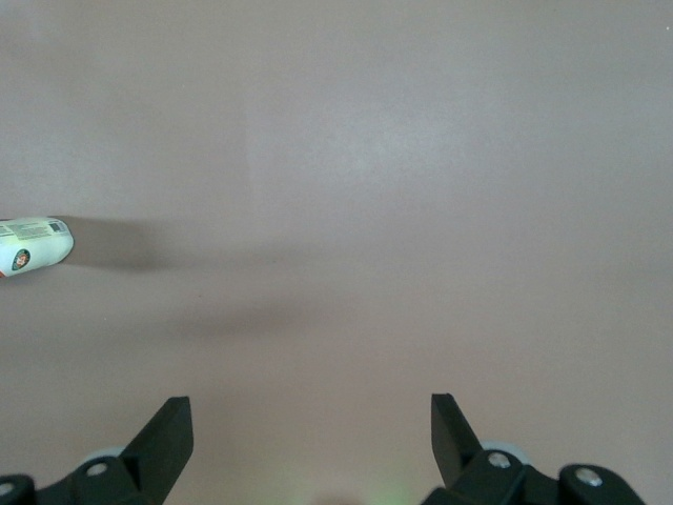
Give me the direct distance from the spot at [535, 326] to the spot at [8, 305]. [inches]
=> The distance is about 33.3 inches.
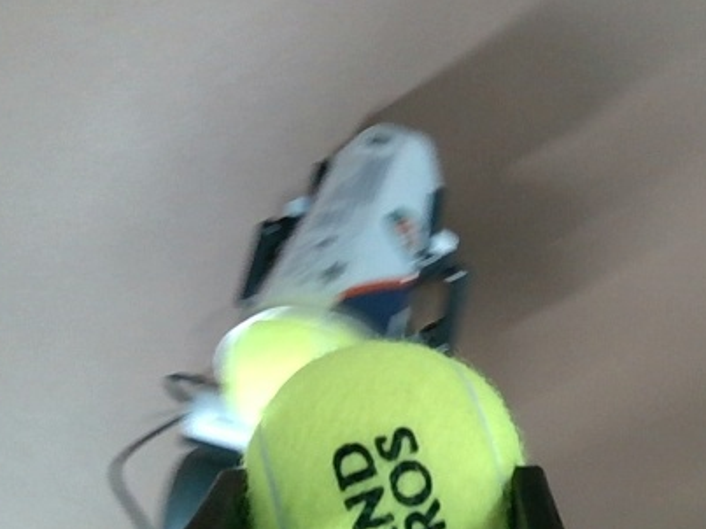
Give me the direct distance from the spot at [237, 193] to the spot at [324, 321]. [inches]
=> The distance is about 9.9 inches.
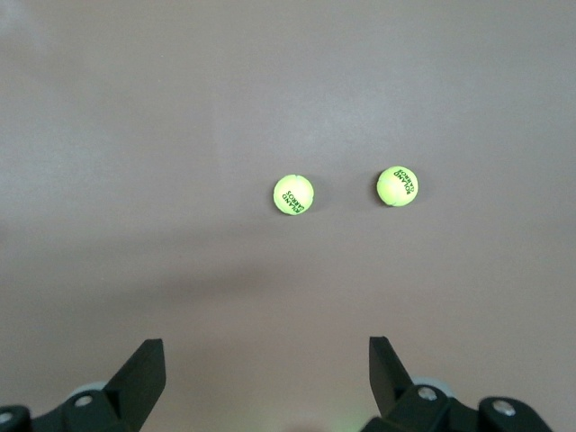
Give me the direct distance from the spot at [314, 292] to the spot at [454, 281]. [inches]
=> The distance is about 10.6 inches.
